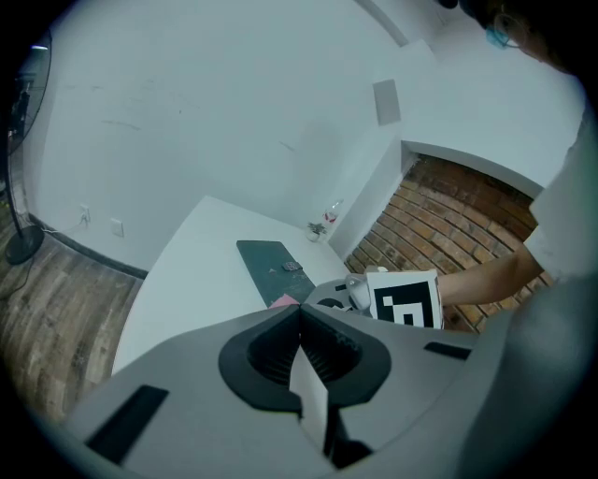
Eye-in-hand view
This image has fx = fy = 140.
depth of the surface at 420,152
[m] 0.519 m
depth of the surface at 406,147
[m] 0.549 m
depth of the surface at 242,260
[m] 0.308 m
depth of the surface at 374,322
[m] 0.069 m
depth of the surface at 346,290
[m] 0.169 m
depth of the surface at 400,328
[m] 0.058 m
